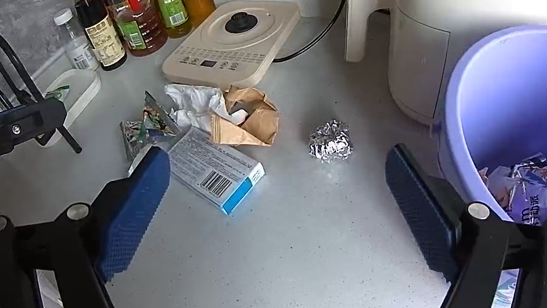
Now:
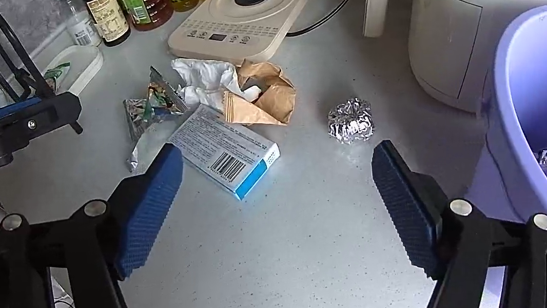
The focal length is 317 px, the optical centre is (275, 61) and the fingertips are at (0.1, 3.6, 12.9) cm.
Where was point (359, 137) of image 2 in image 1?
[337, 157]
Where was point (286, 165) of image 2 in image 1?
[270, 182]
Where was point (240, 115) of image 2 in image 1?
[227, 137]
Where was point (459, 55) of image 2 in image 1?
[432, 77]
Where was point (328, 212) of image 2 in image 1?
[309, 226]
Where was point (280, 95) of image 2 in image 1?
[265, 118]
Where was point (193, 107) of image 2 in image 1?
[184, 129]
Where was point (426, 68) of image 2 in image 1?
[403, 90]
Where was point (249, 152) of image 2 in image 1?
[235, 170]
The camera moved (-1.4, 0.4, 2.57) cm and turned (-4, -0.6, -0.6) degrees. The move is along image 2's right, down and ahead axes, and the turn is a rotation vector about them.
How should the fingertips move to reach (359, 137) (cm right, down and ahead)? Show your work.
In image 1: (337, 157)
Lens distortion: small
With the camera's turn undone = (337, 157) rotated by (4, 0.6, 0.6) degrees = (338, 134)
Shift in x = 338 - 359 = -21 px
Pixels from centre = 338 - 275 = 63 px
Depth = (focal length * move right - pixels from centre * move ahead) / shift = (317 * (-1.4) - 63 * 2.57) / (-21) = (-443.8 - 161.91) / (-21) = -605.71 / (-21) = 28.8 cm
Right of the camera ≈ 8.1 cm
Down from the camera ≈ 7.3 cm
From the fingertips = (right, down, depth) - fingertips = (8.1, 7.3, 28.8) - (0.1, 3.6, 12.9) = (8.0, 3.7, 15.9) cm
If I closed now, would that point be between the fingertips? no
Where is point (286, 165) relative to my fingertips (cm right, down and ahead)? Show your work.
In image 1: (270, 182)
Lens distortion: small
With the camera's turn undone = (270, 182) rotated by (4, 0.6, 0.6) degrees = (272, 157)
Shift in x = 272 - 286 = -14 px
Pixels from centre = 272 - 275 = -3 px
Depth = (focal length * move right - pixels from centre * move ahead) / shift = (317 * (-1.4) - (-3) * 2.57) / (-14) = (-443.8 - (-7.71)) / (-14) = -436.09 / (-14) = 31.1 cm
Right of the camera ≈ 1.1 cm
Down from the camera ≈ 10.6 cm
From the fingertips = (right, down, depth) - fingertips = (1.1, 10.6, 31.1) - (0.1, 3.6, 12.9) = (1.0, 7.0, 18.2) cm
If I closed now, would that point be between the fingertips? no
